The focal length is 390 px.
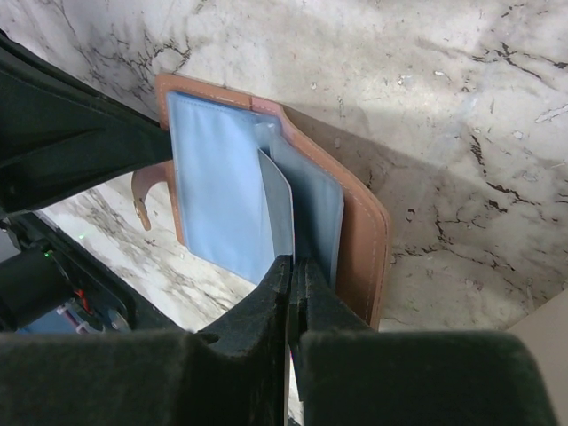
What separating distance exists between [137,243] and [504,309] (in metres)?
0.25

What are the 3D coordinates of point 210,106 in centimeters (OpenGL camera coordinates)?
(-3.3, 4.8, -17.7)

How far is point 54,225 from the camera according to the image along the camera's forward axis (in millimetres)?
385

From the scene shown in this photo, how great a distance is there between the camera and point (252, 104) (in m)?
0.17

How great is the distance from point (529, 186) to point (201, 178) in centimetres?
14.7

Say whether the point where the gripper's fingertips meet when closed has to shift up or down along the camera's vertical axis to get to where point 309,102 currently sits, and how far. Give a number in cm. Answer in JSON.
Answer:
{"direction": "up", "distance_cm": 6.3}

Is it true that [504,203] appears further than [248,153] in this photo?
No

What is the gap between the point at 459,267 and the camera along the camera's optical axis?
0.476ft

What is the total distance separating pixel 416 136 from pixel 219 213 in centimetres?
11.1

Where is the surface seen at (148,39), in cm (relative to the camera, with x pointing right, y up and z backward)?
(-6.5, 8.3, -19.0)

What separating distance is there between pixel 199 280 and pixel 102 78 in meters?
0.14

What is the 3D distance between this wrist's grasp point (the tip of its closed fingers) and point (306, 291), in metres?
0.05

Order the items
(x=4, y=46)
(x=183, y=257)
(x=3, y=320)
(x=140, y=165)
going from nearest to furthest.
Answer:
(x=4, y=46), (x=140, y=165), (x=183, y=257), (x=3, y=320)

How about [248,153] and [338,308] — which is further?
[248,153]

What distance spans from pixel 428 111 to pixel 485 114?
0.059 ft

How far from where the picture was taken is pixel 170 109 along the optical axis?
0.629ft

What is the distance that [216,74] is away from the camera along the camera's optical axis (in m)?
0.17

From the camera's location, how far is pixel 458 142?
125 millimetres

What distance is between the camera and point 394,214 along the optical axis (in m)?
0.15

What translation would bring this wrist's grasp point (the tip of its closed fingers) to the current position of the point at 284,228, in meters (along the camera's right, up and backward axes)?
(-0.005, 0.013, -0.012)

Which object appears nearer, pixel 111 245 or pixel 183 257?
pixel 183 257

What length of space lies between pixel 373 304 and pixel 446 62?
89 millimetres

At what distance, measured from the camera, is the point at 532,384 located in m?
0.03

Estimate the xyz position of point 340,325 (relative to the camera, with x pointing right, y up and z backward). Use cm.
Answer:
(1.2, -2.3, -7.9)

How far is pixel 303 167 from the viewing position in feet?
0.50

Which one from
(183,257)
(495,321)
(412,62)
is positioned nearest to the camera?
(412,62)

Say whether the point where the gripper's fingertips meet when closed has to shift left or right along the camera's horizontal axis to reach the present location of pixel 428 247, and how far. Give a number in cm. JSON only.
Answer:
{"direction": "right", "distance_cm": 5.2}
